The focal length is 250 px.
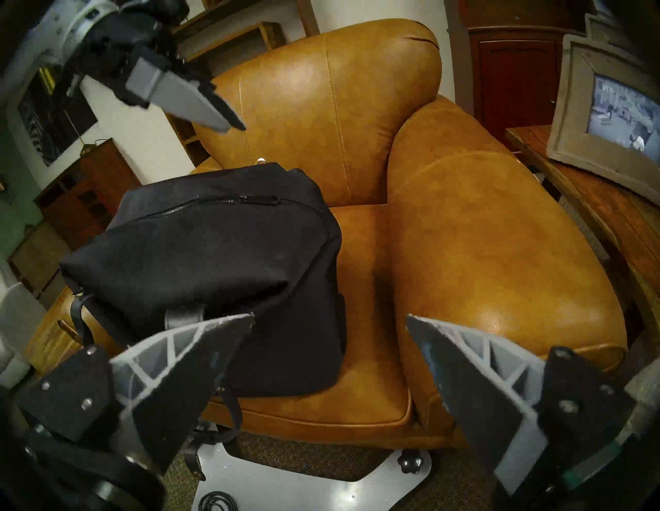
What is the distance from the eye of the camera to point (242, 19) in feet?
4.306

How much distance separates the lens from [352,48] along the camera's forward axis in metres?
0.600

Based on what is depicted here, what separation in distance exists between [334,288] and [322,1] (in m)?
1.734

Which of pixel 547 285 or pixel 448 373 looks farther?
pixel 547 285

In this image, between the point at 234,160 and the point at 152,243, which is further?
the point at 234,160

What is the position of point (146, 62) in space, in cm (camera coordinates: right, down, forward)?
(-13.3, -13.9, 15.1)

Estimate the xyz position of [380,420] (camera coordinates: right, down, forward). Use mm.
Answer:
(76, 237, 325)

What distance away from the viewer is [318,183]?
71.9 centimetres

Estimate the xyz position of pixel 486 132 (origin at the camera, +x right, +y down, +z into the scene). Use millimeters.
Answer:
(342, -252, 489)

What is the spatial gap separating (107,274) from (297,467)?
0.751 meters

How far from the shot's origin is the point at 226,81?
29.04 inches

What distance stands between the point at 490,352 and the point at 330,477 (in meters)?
0.811

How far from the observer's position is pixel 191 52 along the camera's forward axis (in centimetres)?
146.8

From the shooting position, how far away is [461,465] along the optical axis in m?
0.543

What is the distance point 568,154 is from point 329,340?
1.781 ft

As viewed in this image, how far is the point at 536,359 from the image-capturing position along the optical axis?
0.209 feet

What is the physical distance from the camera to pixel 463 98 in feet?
4.057

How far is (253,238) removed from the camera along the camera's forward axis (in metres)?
0.249

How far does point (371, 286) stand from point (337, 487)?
54.8 centimetres

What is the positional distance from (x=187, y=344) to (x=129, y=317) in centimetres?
23.2

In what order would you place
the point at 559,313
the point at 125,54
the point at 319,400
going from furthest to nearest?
the point at 319,400, the point at 559,313, the point at 125,54

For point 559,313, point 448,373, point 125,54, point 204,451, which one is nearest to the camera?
point 448,373

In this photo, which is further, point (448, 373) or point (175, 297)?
point (175, 297)
